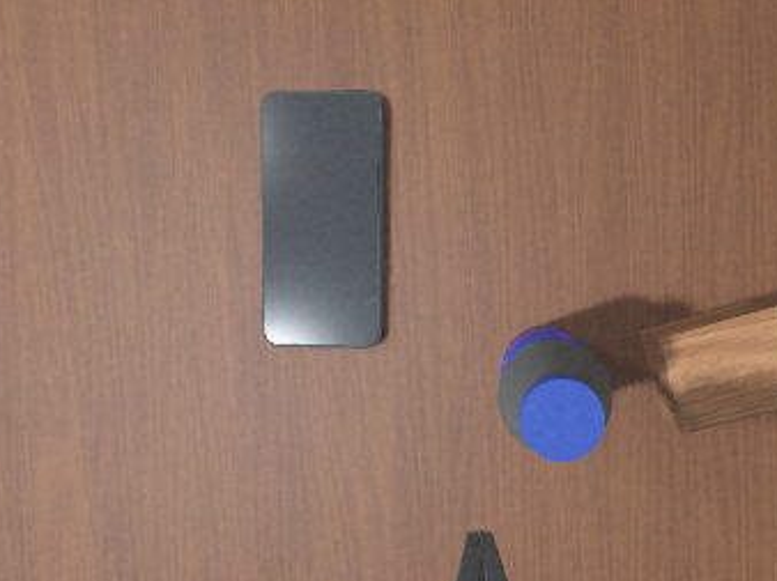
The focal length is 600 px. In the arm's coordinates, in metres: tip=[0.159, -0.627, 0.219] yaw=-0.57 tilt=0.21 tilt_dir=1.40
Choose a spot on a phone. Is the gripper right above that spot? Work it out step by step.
Phone: pixel (322, 217)
Going straight down, the gripper lands at: (496, 419)
Offset right in the picture ≈ -0.098 m
Offset up in the picture ≈ 0.113 m
Picture right, in the arm's axes = (cos(yaw), sin(yaw)) = (cos(-0.57), sin(-0.57)) = (0.842, -0.540)
Picture up, in the arm's axes = (-sin(yaw), cos(yaw)) = (0.540, 0.842)
Move = offset right * picture right + offset up * picture up = -0.098 * (0.842, -0.540) + 0.113 * (0.540, 0.842) = (-0.021, 0.148) m
Goal = tip + move = (0.159, -0.627) + (-0.021, 0.148) = (0.138, -0.479) m
Distance to move = sqrt((-0.021)^2 + 0.148^2) = 0.149 m
Lined up (within 0.02 m)? 0.149 >= 0.02, so no
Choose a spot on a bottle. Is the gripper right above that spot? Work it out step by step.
Bottle: pixel (555, 400)
Going straight down, the gripper lands at: (496, 419)
Offset right in the picture ≈ 0.024 m
Offset up in the picture ≈ 0.037 m
Picture right, in the arm's axes = (cos(yaw), sin(yaw)) = (cos(-0.57), sin(-0.57)) = (0.842, -0.540)
Picture up, in the arm's axes = (-sin(yaw), cos(yaw)) = (0.540, 0.842)
Move = offset right * picture right + offset up * picture up = 0.024 * (0.842, -0.540) + 0.037 * (0.540, 0.842) = (0.040, 0.018) m
Goal = tip + move = (0.159, -0.627) + (0.040, 0.018) = (0.199, -0.609) m
Distance to move = sqrt(0.040^2 + 0.018^2) = 0.044 m
Lined up (within 0.02 m)? 0.044 >= 0.02, so no
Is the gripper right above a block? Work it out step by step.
Block: pixel (722, 366)
Going straight down, the gripper lands at: (496, 419)
Offset right in the picture ≈ 0.109 m
Offset up in the picture ≈ 0.039 m
Picture right, in the arm's axes = (cos(yaw), sin(yaw)) = (cos(-0.57), sin(-0.57)) = (0.842, -0.540)
Picture up, in the arm's axes = (-sin(yaw), cos(yaw)) = (0.540, 0.842)
Move = offset right * picture right + offset up * picture up = 0.109 * (0.842, -0.540) + 0.039 * (0.540, 0.842) = (0.113, -0.026) m
Goal = tip + move = (0.159, -0.627) + (0.113, -0.026) = (0.272, -0.653) m
Distance to move = sqrt(0.113^2 + (-0.026)^2) = 0.116 m
Lined up (within 0.02 m)? 0.116 >= 0.02, so no
